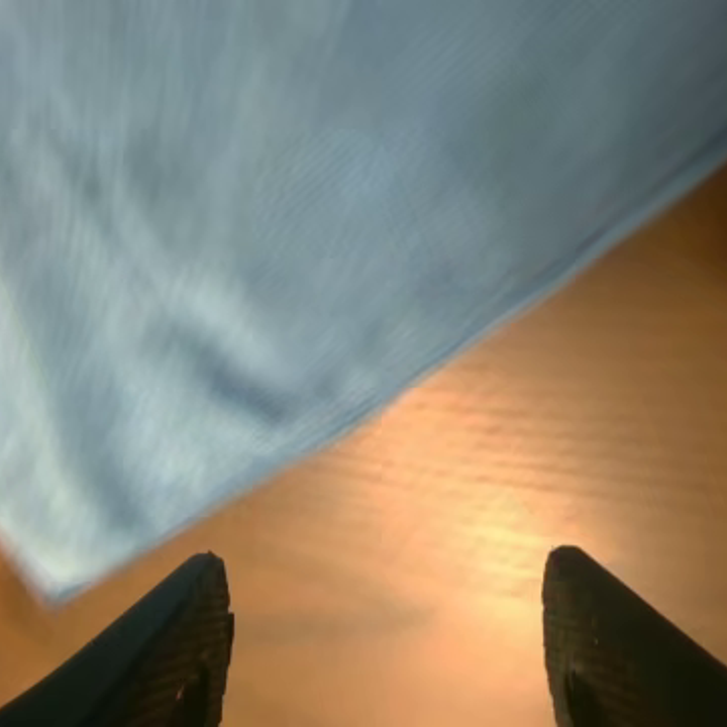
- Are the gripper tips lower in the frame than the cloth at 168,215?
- yes
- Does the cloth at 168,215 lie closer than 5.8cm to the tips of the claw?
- no
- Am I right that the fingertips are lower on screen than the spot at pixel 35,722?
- no
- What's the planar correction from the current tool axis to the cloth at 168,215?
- 5.9cm to the left and 3.2cm up
